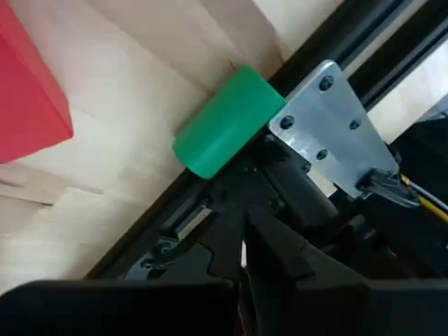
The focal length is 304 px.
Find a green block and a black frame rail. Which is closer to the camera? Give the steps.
Green block: pixel (226, 121), depth ~ 16.1 cm
Black frame rail: pixel (397, 58), depth ~ 20.1 cm
Compare the depths: 16.1 < 20.1
Closer: green block
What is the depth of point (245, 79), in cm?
15.8
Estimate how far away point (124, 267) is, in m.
0.217
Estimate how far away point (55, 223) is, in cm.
18.9
